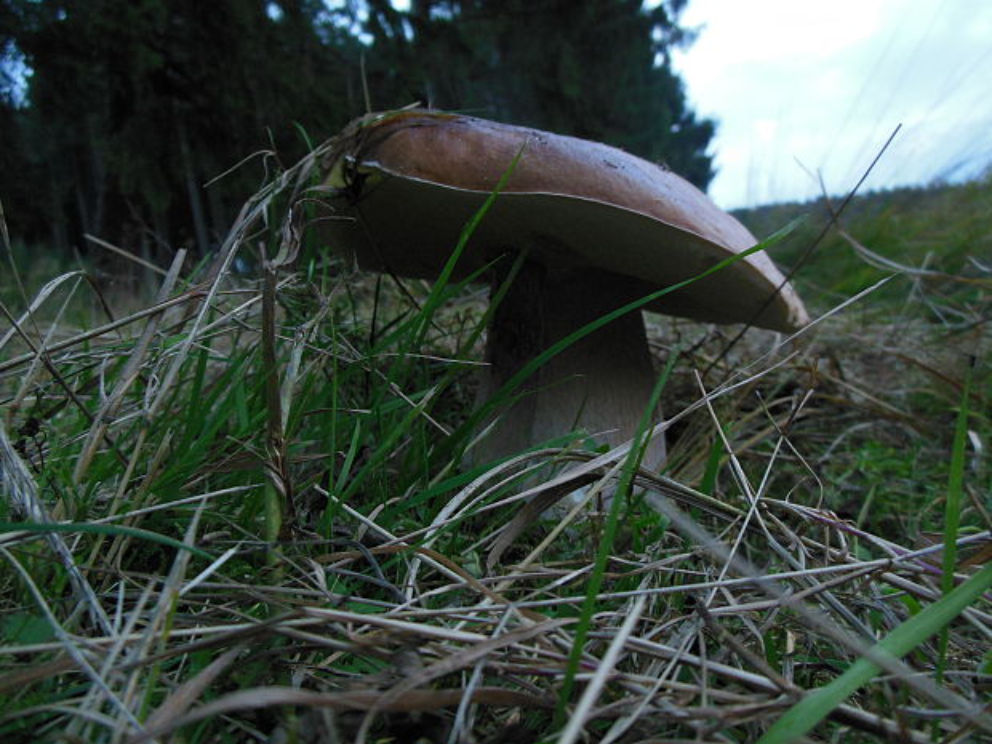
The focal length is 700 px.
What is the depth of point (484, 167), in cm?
17.7
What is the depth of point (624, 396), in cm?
24.9
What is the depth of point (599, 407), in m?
0.242
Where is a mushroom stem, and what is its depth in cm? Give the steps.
Position in the image: (575, 372)
Edges: (557, 269), (575, 428)
Size in pixels = √((575 - 557)² + (428 - 269)²) = 160 px
Physical size ≈ 5.6 cm
Depth = focal length · physical size / size in pixels = 700 · 5.6 / 160 = 24.5 cm
